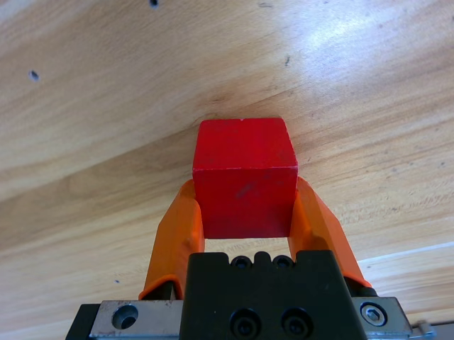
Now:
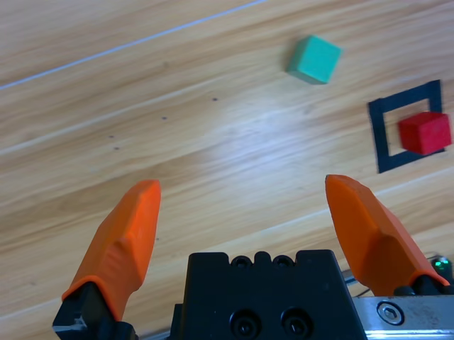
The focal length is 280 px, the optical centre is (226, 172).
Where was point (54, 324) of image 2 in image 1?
on the gripper
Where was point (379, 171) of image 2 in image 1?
out of view
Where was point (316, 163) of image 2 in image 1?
[451, 158]
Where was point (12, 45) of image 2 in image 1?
out of view
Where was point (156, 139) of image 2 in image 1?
[39, 126]
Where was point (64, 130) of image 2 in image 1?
out of view
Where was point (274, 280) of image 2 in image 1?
on the gripper
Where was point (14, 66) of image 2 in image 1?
out of view
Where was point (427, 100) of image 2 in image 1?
out of view
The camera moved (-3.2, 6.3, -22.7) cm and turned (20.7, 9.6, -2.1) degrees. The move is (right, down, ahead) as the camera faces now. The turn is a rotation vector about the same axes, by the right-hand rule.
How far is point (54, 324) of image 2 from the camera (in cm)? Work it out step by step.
In image 1: it moves with the camera, so can't triangulate
Estimated depth ≈ 6.9 cm
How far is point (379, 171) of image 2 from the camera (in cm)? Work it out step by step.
In image 1: out of view, so can't triangulate
Estimated depth ≈ 39.2 cm
